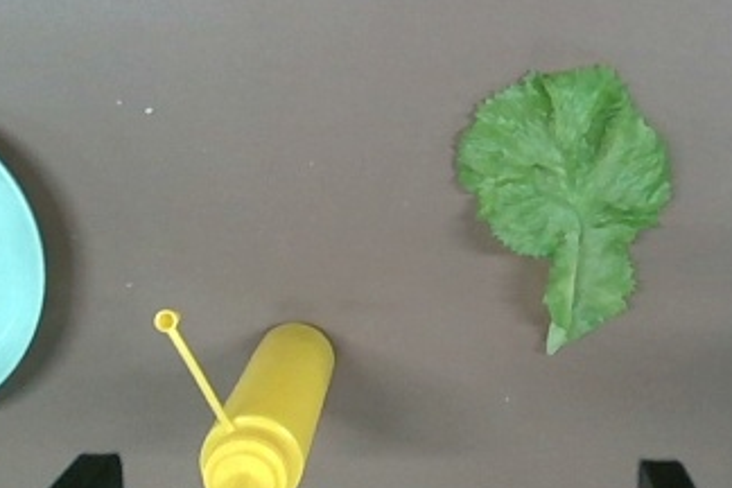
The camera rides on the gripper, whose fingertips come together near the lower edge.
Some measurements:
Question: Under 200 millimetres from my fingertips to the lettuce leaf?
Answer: nope

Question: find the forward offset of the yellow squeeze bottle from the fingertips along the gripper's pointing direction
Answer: about 215 millimetres

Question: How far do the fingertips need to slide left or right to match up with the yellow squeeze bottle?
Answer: left by 71 millimetres

